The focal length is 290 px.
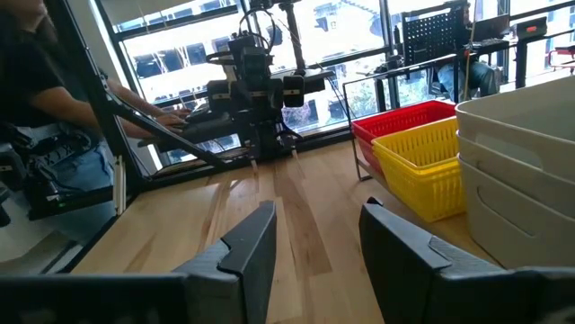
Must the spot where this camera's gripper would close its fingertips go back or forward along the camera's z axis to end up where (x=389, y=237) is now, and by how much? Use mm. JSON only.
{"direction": "back", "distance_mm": 29}

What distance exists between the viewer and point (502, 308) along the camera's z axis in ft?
0.145

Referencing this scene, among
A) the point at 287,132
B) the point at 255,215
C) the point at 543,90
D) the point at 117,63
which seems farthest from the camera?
the point at 117,63

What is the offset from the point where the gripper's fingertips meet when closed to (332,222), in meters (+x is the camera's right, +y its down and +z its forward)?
(0.049, 0.069, 0.324)

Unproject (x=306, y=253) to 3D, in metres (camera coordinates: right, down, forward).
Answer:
(0.019, 0.116, 0.379)

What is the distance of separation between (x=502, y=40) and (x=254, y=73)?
295.9 centimetres

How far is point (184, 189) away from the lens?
70.2 cm

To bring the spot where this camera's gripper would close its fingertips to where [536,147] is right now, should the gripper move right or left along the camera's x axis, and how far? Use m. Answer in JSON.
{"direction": "right", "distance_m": 0.133}

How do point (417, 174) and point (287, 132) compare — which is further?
point (287, 132)

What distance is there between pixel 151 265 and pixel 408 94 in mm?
3160

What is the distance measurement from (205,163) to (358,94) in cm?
287.9

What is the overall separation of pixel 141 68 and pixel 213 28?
38.12 inches

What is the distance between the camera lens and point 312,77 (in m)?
1.133

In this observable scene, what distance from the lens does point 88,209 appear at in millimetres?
765

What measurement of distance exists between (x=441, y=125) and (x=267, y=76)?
0.346 meters

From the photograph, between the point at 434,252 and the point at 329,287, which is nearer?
the point at 434,252

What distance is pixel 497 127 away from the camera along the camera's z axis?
0.649 ft

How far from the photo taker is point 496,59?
2.837 m

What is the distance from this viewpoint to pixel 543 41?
9.072 feet

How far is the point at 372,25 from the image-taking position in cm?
354.1

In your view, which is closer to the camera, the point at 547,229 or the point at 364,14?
the point at 547,229

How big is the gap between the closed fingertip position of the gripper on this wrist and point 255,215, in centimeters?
2.9

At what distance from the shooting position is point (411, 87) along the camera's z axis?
307.9 centimetres

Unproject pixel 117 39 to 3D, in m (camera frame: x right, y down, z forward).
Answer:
(-1.999, -1.416, 3.303)

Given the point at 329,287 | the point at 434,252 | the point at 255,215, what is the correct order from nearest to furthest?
the point at 434,252 < the point at 255,215 < the point at 329,287

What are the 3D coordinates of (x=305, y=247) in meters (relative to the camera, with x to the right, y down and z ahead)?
(0.017, 0.111, 0.391)

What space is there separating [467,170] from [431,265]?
229 millimetres
